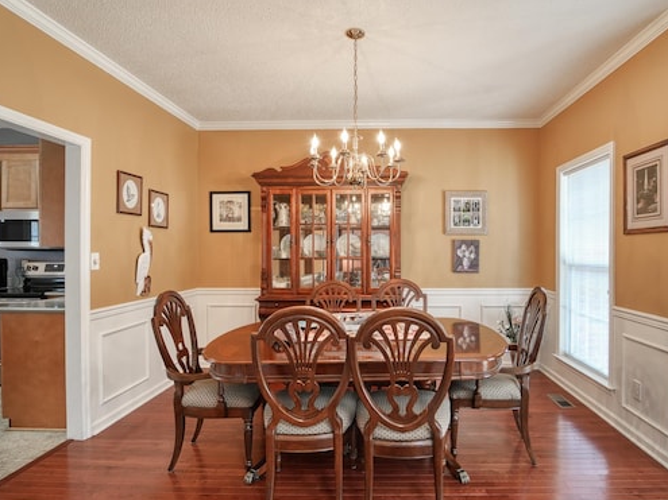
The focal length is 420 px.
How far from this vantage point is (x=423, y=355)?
6.46 ft

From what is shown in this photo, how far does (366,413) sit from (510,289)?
2850mm

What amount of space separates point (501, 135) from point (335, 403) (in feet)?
11.7

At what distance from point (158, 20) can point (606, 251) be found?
3487 millimetres

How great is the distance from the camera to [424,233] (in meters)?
4.38

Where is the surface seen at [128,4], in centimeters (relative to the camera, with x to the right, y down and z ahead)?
(-113, -136, 242)

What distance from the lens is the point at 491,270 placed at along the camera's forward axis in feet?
14.2

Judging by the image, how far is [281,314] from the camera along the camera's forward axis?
175 cm

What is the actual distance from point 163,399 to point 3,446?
108 centimetres

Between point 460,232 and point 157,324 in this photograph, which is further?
point 460,232

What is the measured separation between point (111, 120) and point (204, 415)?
2285 millimetres

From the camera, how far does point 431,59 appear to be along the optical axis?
2.97m

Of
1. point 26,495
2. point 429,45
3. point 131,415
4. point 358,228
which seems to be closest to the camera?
point 26,495

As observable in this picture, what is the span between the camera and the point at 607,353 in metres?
3.03

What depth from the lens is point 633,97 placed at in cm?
269

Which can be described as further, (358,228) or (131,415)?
(358,228)

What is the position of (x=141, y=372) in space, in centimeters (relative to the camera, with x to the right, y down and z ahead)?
(-158, 102, 350)

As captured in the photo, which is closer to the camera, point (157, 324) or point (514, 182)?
point (157, 324)

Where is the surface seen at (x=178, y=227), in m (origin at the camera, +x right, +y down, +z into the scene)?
(-1.51, -0.22, 4.18)

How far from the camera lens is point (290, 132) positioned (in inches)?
178

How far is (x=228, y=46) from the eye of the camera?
2.86 metres

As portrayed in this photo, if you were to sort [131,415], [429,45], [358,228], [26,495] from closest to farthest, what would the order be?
[26,495]
[429,45]
[131,415]
[358,228]

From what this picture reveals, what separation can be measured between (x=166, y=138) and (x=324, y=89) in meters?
1.56
